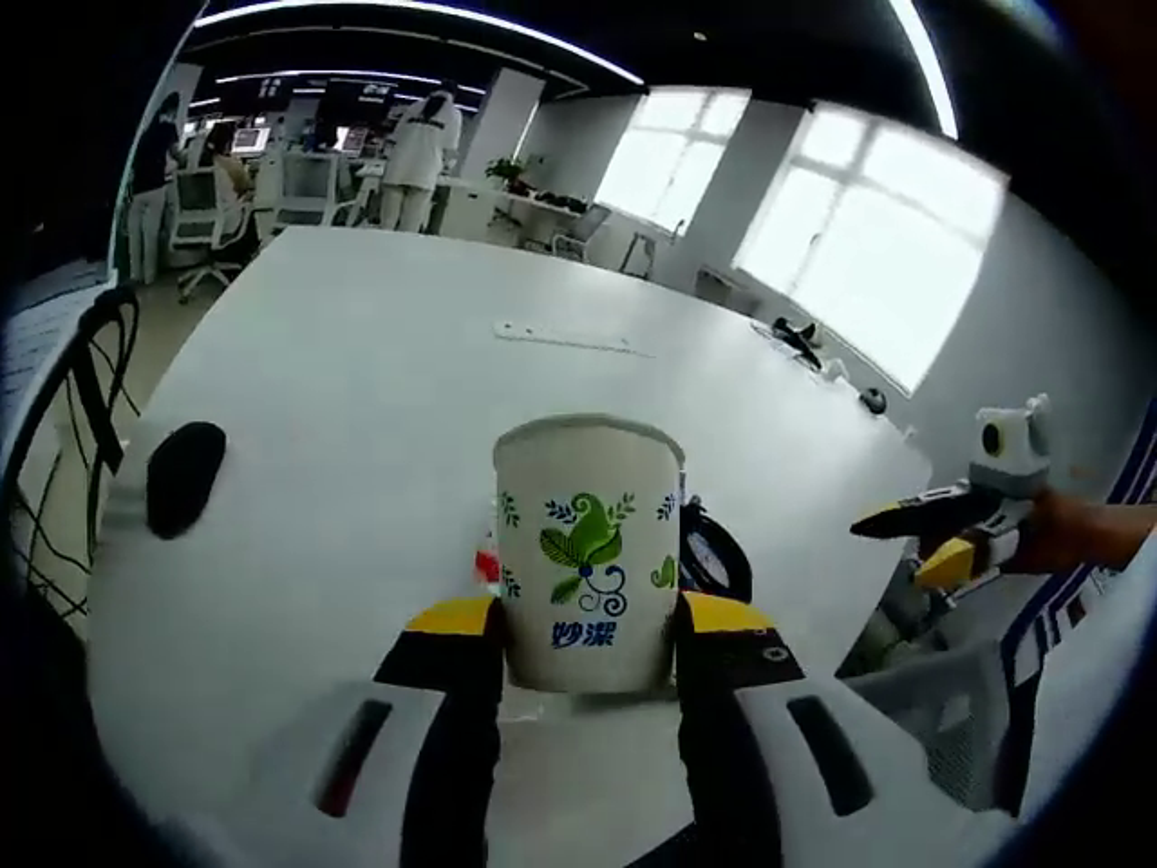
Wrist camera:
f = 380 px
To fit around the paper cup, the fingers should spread 5.2 centimeters.
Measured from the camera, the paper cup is 10.2 centimeters away.
